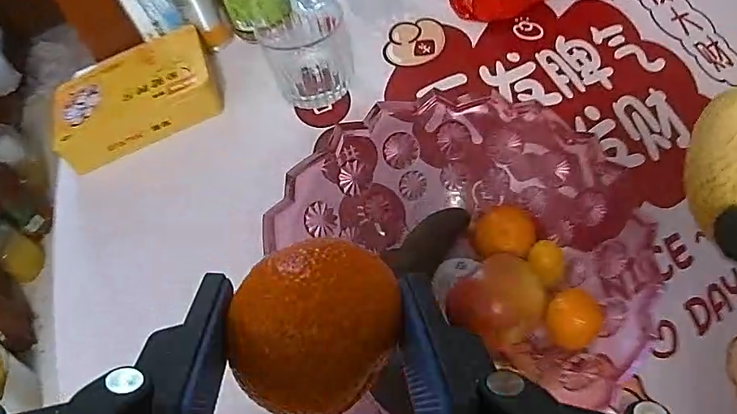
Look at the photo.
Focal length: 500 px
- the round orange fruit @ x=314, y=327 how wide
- Approximately 3.8 centimeters.
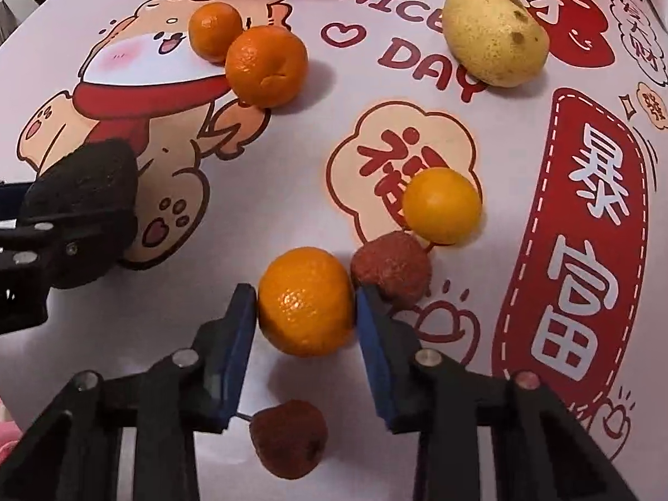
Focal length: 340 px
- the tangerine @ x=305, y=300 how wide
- Approximately 3.3 centimeters.
